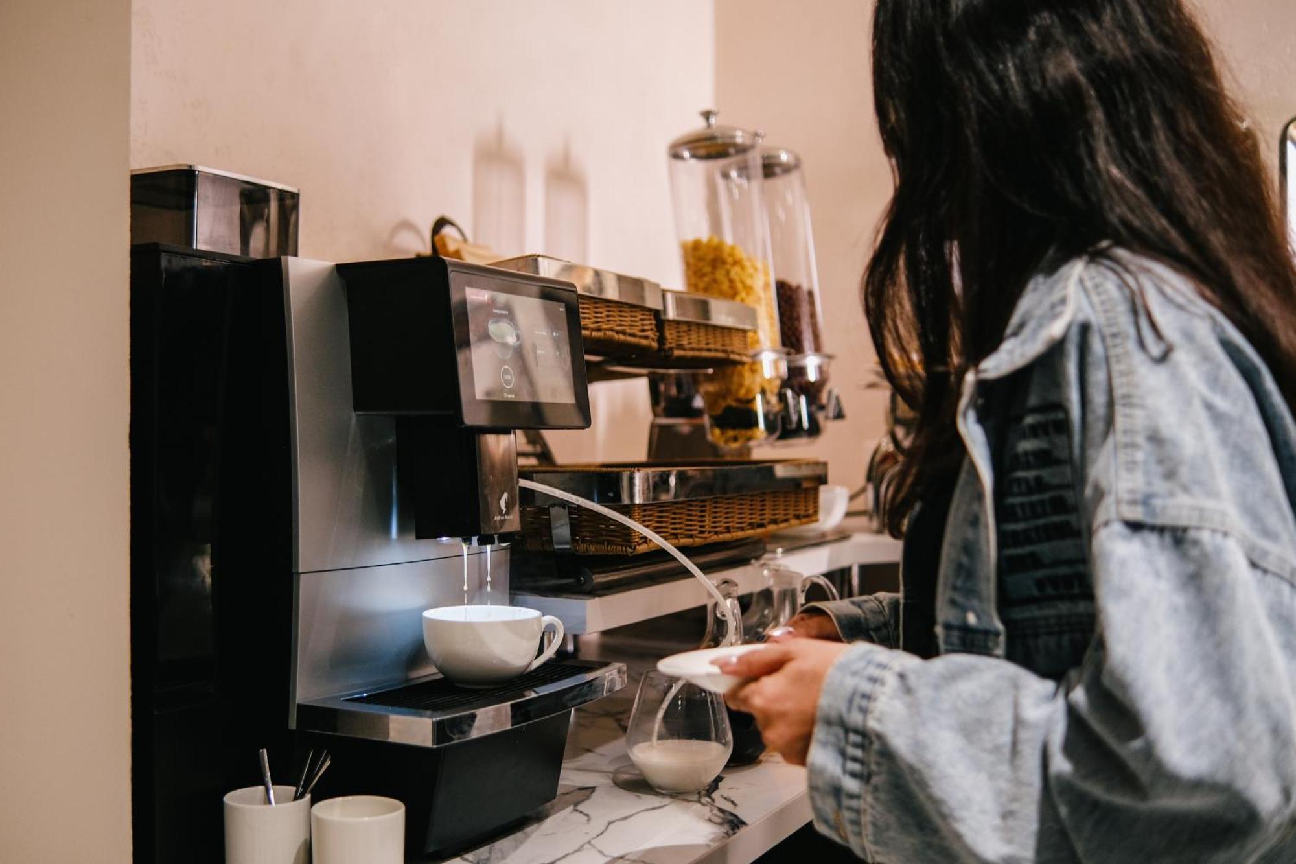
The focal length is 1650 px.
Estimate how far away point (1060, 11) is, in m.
1.311
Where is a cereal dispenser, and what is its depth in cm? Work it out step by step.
Location: (729, 271)
Edge pixels: (709, 111), (753, 443)
Size in the image = √((753 - 709)² + (443 - 111)²) = 335 px
Physical size ≈ 48.7 cm
Distance from the camera = focal length × physical size / size in the image = 1650 × 48.7 / 335 = 239.9 cm
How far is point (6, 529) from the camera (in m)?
1.441
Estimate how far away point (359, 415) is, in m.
1.574
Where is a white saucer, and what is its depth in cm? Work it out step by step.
Location: (704, 667)
Edge pixels: (657, 669), (766, 646)
Size in the image = √((766 - 657)² + (669 - 646)²) = 111 px
Physical size ≈ 9.2 cm
Distance from the camera = focal length × physical size / size in the image = 1650 × 9.2 / 111 = 136.8 cm
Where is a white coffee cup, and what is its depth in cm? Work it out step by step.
Location: (486, 641)
Edge pixels: (422, 642), (561, 640)
Size in the image = √((561 - 422)² + (642 - 640)²) = 139 px
Physical size ≈ 13.3 cm
Distance from the camera = focal length × physical size / size in the image = 1650 × 13.3 / 139 = 157.9 cm
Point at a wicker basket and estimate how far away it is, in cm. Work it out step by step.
Location: (676, 520)
Edge pixels: (523, 536), (816, 507)
Size in the image = √((816 - 523)² + (536 - 507)²) = 294 px
Physical size ≈ 34.4 cm
Distance from the camera = focal length × physical size / size in the image = 1650 × 34.4 / 294 = 193.1 cm
